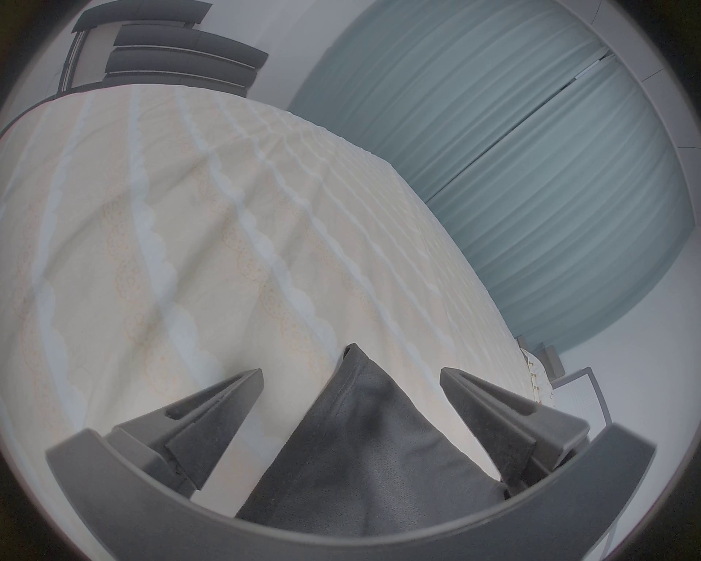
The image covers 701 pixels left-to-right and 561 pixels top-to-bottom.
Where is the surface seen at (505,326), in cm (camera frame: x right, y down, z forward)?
(86.4, 25.5, 84.8)

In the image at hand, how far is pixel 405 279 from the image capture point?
26.3 centimetres

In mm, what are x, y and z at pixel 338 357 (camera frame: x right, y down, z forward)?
(-7, 55, 130)

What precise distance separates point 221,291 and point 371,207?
0.293 m

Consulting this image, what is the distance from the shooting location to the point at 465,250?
1.201 m

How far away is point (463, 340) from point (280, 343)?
322 millimetres

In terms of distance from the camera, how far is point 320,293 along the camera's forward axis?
15.0 cm

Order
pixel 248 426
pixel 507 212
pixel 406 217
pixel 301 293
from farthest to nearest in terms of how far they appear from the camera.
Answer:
pixel 507 212 > pixel 406 217 > pixel 301 293 > pixel 248 426

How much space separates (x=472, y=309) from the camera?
457mm

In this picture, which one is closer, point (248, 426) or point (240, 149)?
point (248, 426)

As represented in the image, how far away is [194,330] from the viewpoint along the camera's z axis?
0.080m

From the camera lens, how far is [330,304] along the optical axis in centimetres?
15.1

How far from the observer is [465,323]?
0.351m

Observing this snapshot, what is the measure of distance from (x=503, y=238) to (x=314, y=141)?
130.3 cm

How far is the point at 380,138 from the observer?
1.196m

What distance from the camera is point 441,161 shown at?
1.064 meters

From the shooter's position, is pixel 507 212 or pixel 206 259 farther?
pixel 507 212

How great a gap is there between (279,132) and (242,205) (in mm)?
243

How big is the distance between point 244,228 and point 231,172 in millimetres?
78

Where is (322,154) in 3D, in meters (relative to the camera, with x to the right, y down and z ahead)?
(-0.055, -0.256, 0.340)

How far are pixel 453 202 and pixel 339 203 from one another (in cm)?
120.3

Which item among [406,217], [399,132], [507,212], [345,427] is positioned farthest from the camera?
[399,132]

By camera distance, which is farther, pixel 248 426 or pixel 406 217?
pixel 406 217
